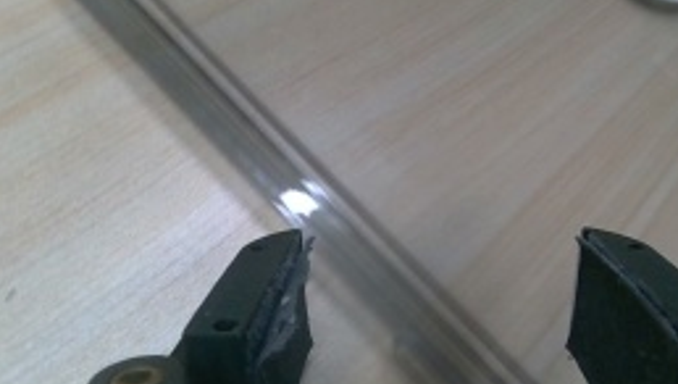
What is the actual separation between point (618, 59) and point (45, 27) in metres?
0.151

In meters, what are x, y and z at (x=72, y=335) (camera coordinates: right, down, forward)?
(-0.048, 0.026, 0.106)

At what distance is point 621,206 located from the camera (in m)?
0.144

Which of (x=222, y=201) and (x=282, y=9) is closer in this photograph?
(x=222, y=201)

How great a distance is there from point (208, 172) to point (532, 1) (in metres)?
0.109

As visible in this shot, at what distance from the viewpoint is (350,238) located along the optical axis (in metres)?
0.125

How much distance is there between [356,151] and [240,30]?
0.134 feet

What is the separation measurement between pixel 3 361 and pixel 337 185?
72 mm

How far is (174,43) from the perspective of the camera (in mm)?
137

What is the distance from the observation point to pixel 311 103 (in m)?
0.138

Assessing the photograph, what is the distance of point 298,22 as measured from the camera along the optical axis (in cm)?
14.7

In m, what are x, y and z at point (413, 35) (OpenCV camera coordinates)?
(0.020, -0.041, 0.153)

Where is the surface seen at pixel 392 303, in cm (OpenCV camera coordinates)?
(1.2, 2.4, 12.0)

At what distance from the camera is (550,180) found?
0.143 meters

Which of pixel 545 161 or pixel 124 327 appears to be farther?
pixel 545 161

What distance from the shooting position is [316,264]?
12.1 cm

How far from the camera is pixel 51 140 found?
0.122 m

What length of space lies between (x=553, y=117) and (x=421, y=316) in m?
0.070

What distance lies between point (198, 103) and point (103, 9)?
0.031 meters

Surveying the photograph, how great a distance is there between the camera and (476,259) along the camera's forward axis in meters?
0.129

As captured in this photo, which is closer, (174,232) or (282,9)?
(174,232)
